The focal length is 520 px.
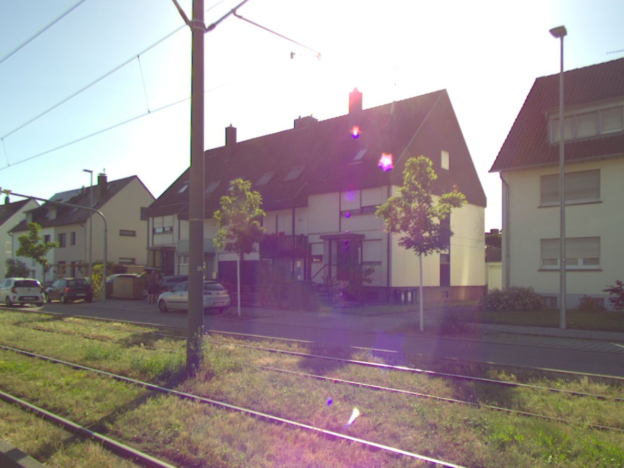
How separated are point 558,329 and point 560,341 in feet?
7.80

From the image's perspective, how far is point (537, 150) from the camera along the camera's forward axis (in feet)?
71.9

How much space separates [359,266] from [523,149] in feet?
33.6

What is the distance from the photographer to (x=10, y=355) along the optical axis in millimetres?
9560

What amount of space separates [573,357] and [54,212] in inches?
2270

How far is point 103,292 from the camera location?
31.2 m

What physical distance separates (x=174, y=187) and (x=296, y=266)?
17.6 metres

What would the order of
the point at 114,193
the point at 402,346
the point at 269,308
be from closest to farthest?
the point at 402,346, the point at 269,308, the point at 114,193

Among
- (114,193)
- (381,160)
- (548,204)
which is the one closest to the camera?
(548,204)

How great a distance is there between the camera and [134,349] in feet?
34.4

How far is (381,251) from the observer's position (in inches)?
1073

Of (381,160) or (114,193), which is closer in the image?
(381,160)

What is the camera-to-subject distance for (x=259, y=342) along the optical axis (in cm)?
1142

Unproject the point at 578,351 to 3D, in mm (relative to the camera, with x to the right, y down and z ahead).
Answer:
(5541, 2369, 10465)

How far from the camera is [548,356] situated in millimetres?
9643

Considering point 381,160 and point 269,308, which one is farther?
point 381,160

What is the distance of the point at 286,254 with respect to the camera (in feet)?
101

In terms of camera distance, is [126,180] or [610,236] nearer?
[610,236]

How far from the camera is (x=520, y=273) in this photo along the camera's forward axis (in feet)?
72.6

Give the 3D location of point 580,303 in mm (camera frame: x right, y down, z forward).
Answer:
(10211, 2547, 19219)

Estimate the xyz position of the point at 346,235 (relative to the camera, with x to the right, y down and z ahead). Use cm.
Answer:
(184, 10, 2742)

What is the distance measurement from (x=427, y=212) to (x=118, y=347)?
891 cm

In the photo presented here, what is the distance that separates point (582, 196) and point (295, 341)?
50.1ft
